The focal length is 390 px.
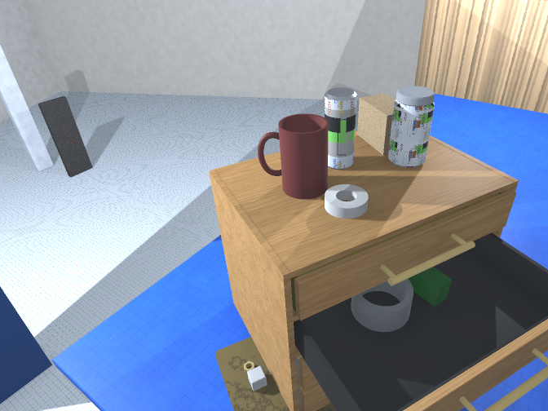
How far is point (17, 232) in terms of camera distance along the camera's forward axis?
2386 mm

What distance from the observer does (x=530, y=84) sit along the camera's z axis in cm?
167.9

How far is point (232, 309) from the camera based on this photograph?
91.0 centimetres

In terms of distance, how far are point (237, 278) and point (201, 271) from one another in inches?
10.46

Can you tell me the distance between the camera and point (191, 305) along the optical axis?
0.931 meters

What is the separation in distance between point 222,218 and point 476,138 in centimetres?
124.4

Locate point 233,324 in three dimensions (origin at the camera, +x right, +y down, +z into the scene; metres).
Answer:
(-0.088, 0.262, 0.874)

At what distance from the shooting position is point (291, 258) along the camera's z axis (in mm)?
517

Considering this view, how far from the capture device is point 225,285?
3.192 feet

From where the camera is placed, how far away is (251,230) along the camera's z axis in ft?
1.880

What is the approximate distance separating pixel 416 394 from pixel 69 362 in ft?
2.240

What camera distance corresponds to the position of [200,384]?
0.765 metres

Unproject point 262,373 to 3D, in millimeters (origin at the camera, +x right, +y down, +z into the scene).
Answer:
(-20, 314, 741)

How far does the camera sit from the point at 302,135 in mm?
567

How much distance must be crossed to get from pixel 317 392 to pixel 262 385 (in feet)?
0.422

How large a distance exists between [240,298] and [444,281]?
407 millimetres

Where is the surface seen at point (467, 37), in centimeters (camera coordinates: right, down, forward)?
(89.3, -77.8, 175.4)

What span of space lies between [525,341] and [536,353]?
0.043 m
